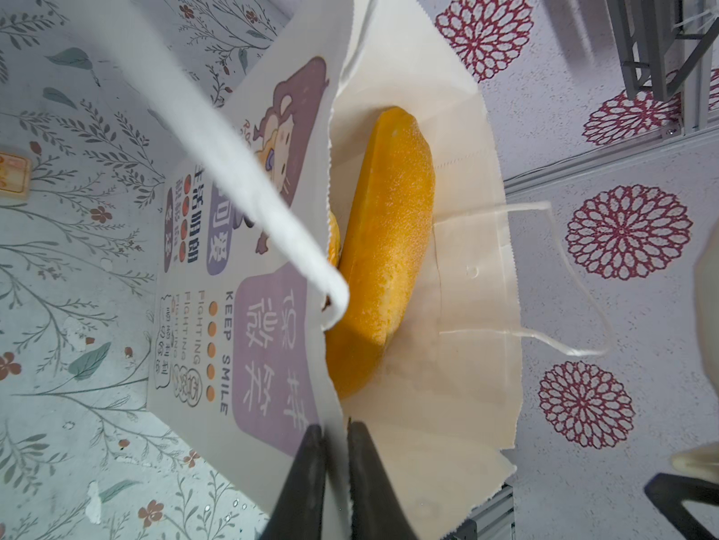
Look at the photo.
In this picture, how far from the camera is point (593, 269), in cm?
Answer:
approx. 75.4 cm
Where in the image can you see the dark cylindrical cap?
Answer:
no dark cylindrical cap in this image
